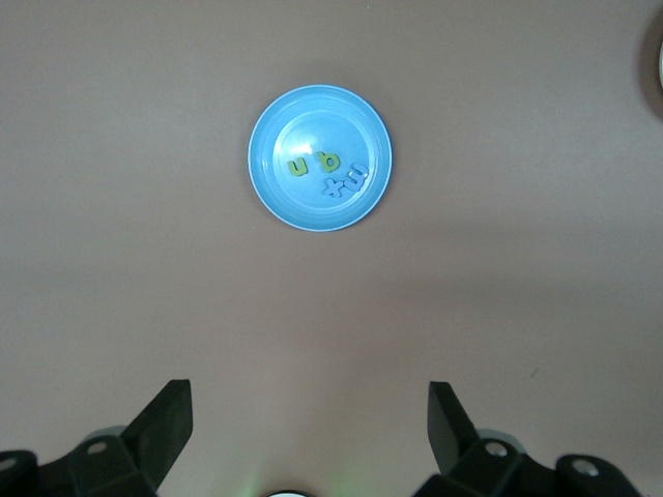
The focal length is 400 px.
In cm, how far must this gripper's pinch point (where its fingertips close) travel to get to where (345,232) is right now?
44.5

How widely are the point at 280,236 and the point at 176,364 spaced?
275mm

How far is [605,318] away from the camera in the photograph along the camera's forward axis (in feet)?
2.021

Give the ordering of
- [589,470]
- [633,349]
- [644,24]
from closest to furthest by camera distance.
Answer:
[589,470] → [644,24] → [633,349]

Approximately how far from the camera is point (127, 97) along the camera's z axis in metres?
0.569

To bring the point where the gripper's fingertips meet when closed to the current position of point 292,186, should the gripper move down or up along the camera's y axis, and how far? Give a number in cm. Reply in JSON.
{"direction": "up", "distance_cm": 15.8}

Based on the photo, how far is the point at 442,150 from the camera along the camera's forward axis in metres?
0.573

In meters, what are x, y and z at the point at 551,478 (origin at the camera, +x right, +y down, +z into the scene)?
(0.054, 0.056, 0.099)

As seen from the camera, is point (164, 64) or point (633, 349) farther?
point (633, 349)

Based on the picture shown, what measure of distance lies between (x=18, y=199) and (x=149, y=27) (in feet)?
1.066

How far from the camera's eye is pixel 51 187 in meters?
0.597

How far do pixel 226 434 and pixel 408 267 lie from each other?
0.413 metres

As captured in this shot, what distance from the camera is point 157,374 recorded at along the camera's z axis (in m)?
0.653

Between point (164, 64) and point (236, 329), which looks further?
point (236, 329)

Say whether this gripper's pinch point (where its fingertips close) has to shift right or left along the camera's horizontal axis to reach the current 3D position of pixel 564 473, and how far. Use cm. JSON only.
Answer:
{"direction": "right", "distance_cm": 6.5}

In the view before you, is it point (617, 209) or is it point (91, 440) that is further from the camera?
point (617, 209)

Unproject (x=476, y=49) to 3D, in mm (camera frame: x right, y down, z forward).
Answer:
(193, -279, 545)

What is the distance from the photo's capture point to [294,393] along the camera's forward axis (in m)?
0.654

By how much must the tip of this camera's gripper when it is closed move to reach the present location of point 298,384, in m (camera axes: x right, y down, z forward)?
(-0.048, 0.151, 0.486)

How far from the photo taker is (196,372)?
65.1 cm

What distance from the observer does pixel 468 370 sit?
0.637 meters

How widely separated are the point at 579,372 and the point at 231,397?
0.562 metres

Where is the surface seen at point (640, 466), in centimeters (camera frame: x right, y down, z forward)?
(50.7, 35.4, 66.2)

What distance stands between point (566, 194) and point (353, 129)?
32.3 centimetres

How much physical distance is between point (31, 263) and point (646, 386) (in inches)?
39.04

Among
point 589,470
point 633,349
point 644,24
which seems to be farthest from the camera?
point 633,349

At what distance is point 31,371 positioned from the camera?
0.658 m
